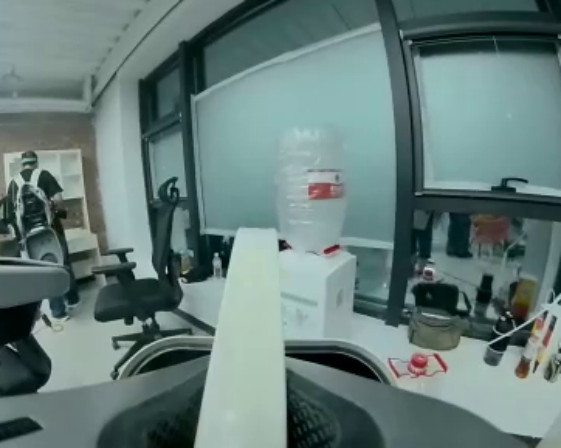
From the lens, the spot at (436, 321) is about 0.9 meters away.
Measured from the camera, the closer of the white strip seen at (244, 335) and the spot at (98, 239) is the white strip seen at (244, 335).
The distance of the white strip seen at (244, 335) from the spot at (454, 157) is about 1.3 meters.
